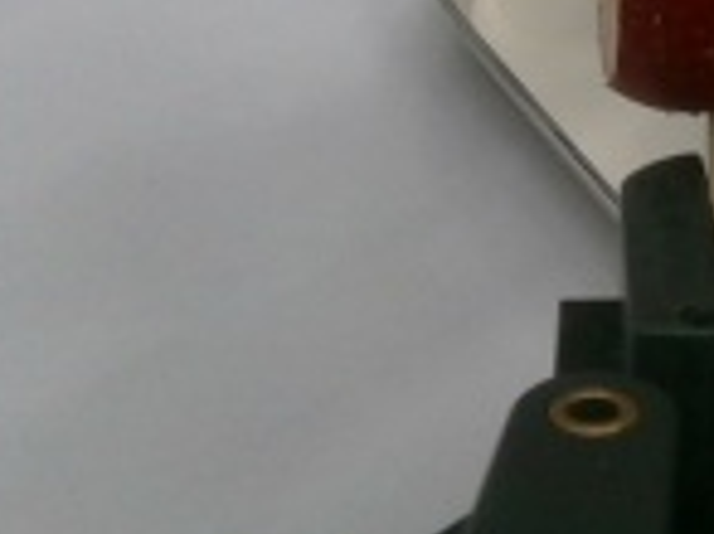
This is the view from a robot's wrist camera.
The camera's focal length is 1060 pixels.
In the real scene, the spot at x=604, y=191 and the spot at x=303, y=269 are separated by 0.054 metres, point to point.
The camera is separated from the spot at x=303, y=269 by 0.191 metres.
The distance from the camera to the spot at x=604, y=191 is 0.174 metres.
